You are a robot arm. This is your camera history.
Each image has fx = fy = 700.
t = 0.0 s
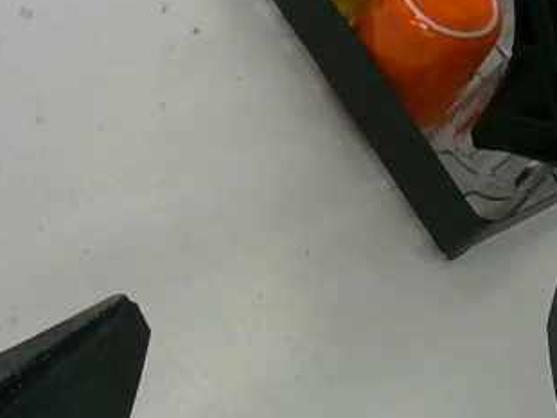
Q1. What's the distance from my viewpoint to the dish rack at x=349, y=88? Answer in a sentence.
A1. The camera is separated from the dish rack at x=349, y=88 by 47.4 centimetres.

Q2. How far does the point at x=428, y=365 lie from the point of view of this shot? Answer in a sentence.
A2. The camera depth at the point at x=428, y=365 is 42.8 centimetres.

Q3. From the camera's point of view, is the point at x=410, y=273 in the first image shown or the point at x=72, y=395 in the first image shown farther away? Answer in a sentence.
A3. Ranking the point at x=72, y=395 in the first image shown and the point at x=410, y=273 in the first image shown by depth, the farther comes out as the point at x=410, y=273 in the first image shown.

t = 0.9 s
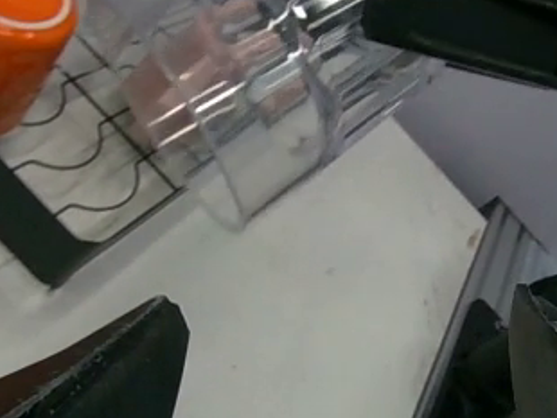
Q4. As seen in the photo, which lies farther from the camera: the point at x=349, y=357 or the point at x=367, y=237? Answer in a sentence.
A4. Of the point at x=349, y=357 and the point at x=367, y=237, the one farther from the camera is the point at x=367, y=237.

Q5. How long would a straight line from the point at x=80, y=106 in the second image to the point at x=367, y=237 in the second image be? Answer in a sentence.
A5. The real-world distance between the point at x=80, y=106 in the second image and the point at x=367, y=237 in the second image is approximately 27.9 centimetres.

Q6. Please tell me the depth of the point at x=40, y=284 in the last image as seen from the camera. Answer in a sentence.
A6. The distance between the camera and the point at x=40, y=284 in the last image comes out to 42.9 centimetres.

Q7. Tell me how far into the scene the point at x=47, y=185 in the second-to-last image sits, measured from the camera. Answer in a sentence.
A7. The estimated depth of the point at x=47, y=185 in the second-to-last image from the camera is 42.4 centimetres.

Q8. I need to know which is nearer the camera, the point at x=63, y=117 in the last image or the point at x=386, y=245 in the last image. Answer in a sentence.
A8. In the depth comparison of the point at x=63, y=117 in the last image and the point at x=386, y=245 in the last image, the closer one is the point at x=63, y=117 in the last image.

